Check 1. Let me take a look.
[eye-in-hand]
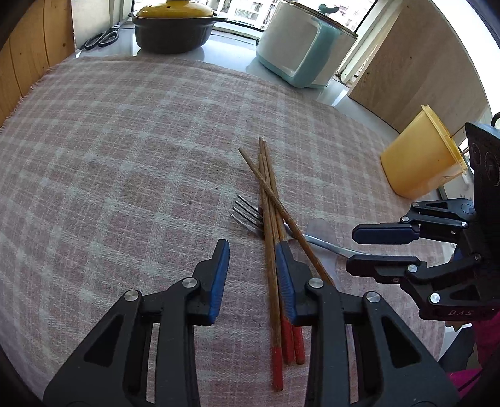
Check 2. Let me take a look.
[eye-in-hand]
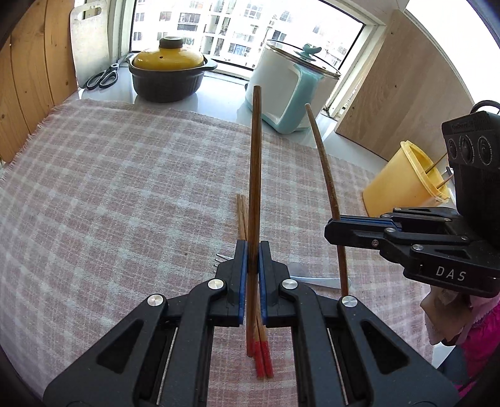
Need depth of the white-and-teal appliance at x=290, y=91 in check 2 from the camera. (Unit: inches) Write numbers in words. eleven inches
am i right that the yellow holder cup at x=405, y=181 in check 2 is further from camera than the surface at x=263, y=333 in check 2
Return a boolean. true
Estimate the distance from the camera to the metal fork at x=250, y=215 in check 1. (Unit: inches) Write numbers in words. seven inches
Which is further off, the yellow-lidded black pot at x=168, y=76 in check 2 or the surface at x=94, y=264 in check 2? the yellow-lidded black pot at x=168, y=76 in check 2
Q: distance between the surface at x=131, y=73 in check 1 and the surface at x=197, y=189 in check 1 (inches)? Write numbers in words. nine inches
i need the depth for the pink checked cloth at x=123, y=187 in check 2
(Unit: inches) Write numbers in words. eight inches
